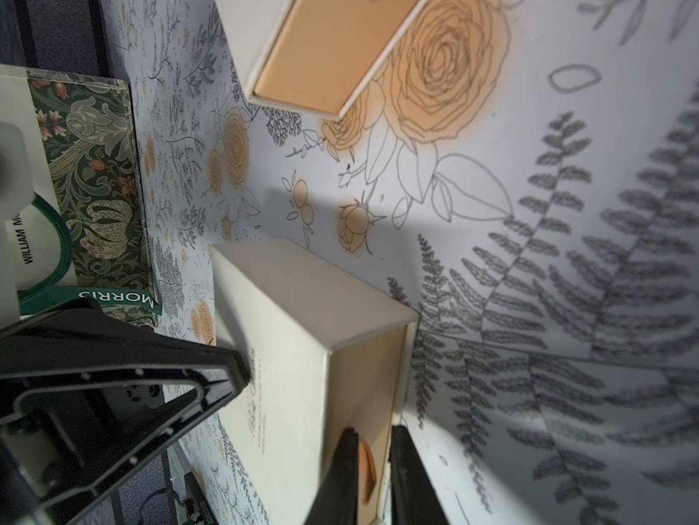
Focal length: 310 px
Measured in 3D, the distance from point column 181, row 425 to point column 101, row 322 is 4.8 cm.
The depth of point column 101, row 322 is 12.5 cm.
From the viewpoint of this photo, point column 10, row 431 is 10.5 cm away.
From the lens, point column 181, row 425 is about 12.3 cm away.
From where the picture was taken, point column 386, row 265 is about 10.6 cm away.
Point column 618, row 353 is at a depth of 5.9 cm.
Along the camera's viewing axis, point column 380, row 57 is 9.6 cm out.
